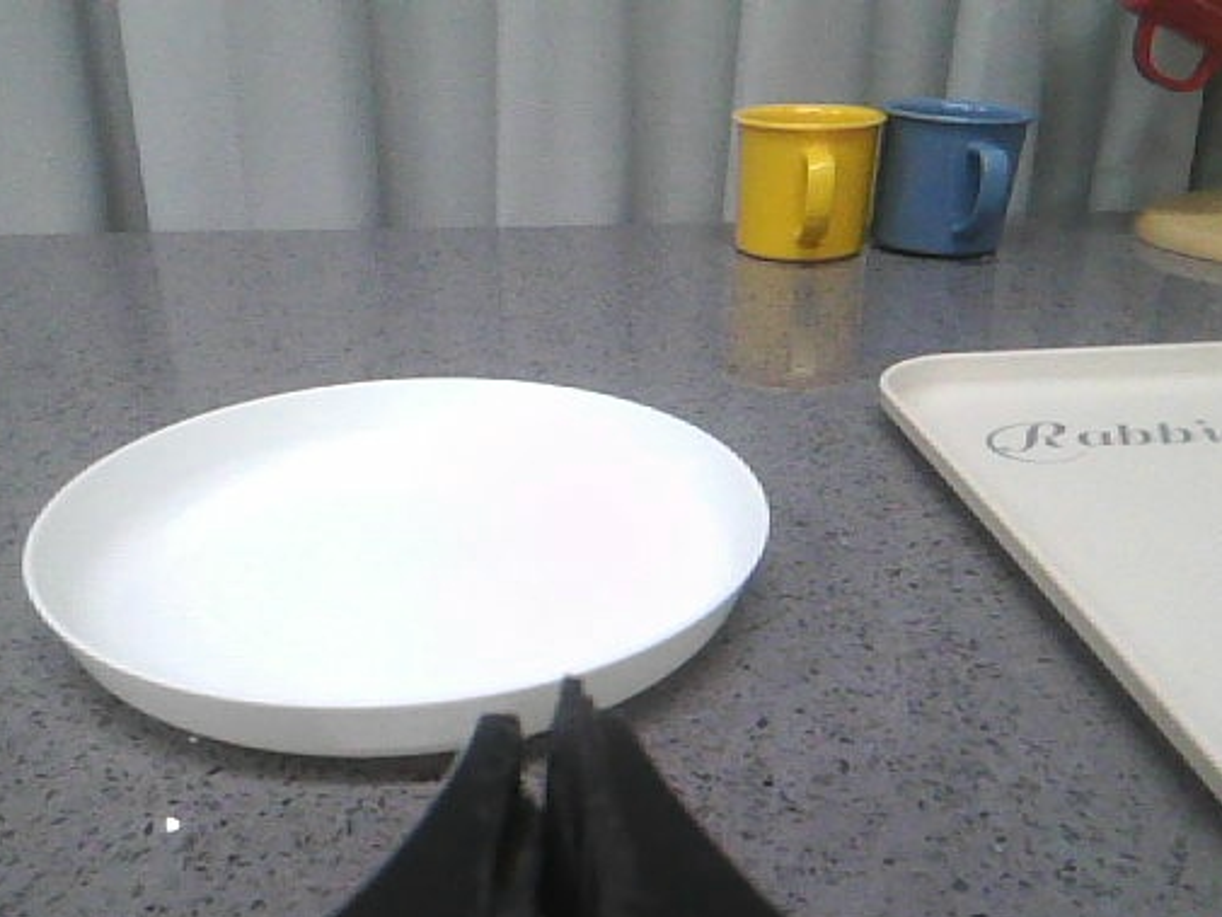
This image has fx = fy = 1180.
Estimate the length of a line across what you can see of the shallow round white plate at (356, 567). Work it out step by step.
Physical size ≈ 16.6 cm
Edge pixels: (28, 583), (761, 551)
Size in the image = √((761 - 28)² + (583 - 551)²) = 734 px
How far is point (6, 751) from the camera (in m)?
0.245
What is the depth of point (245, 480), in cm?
35.6
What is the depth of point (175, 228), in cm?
68.8
